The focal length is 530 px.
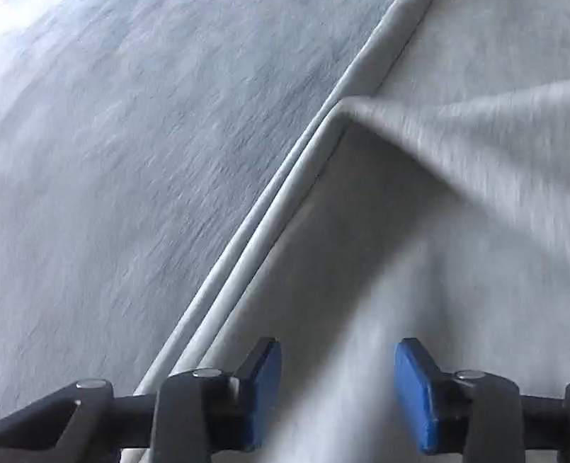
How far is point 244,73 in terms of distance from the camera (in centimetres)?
33.4

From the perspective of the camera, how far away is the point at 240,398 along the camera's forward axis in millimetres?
97

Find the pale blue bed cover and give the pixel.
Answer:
(100, 107)

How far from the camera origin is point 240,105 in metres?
0.317

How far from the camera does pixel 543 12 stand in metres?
0.251

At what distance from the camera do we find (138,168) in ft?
1.083

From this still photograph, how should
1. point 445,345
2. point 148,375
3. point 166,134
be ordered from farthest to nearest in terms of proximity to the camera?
1. point 166,134
2. point 148,375
3. point 445,345

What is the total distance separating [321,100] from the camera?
0.289 metres

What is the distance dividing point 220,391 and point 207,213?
189 mm

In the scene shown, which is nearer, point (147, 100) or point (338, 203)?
point (338, 203)

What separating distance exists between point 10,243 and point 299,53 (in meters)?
0.250

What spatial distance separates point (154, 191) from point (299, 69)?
0.114 metres

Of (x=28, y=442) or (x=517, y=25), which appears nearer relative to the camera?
(x=28, y=442)

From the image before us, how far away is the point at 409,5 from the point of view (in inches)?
11.17

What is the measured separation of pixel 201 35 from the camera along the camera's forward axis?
387mm

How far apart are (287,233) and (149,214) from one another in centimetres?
13.4

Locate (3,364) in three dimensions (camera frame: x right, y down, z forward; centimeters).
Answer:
(-18.2, 8.3, 29.8)

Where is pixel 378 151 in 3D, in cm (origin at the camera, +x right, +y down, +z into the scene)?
(3.6, -3.1, 20.3)
